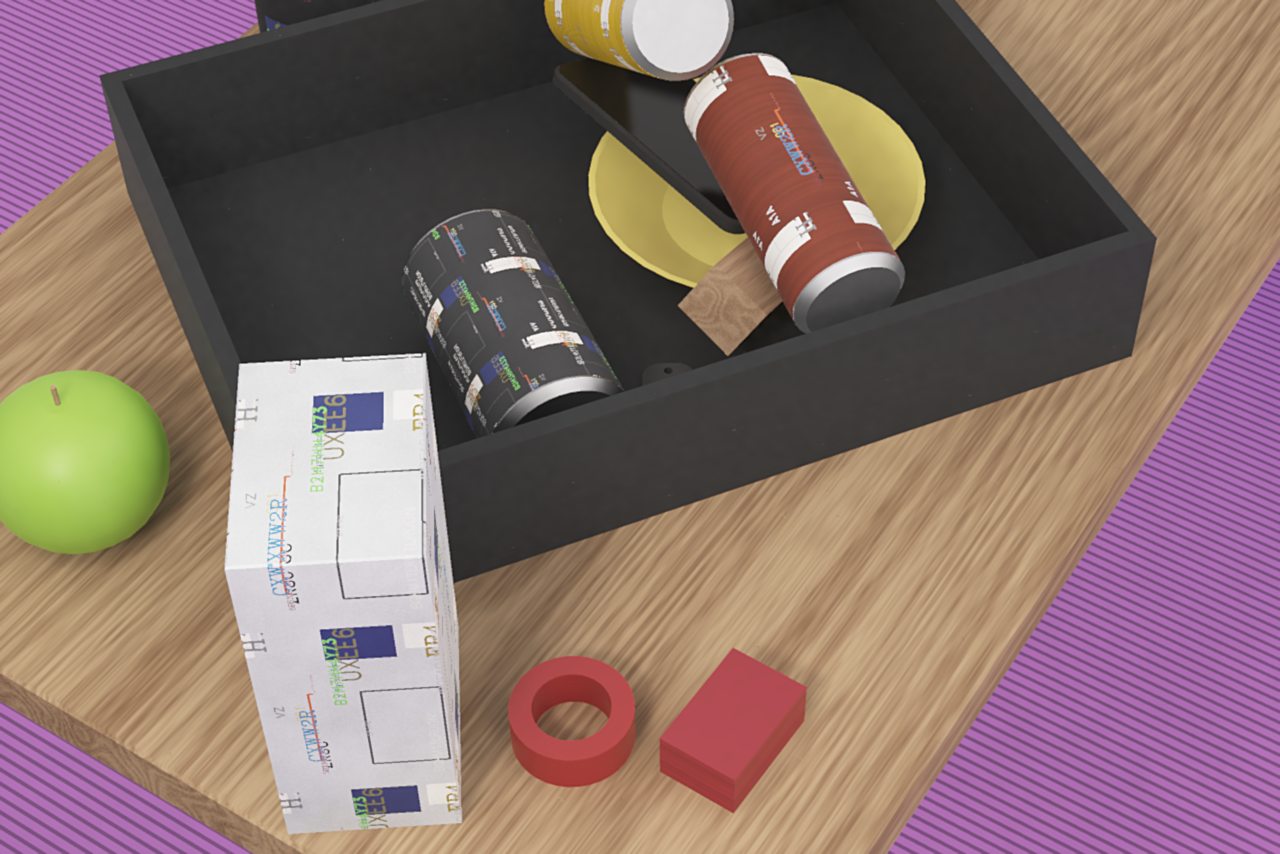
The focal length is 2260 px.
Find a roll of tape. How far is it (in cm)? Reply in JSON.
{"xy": [577, 754], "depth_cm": 88.1}
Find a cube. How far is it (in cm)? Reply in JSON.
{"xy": [733, 298], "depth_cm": 100.1}
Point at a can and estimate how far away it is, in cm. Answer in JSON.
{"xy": [792, 193], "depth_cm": 98.3}
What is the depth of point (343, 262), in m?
1.093
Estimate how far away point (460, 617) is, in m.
0.951
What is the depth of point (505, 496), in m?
0.937
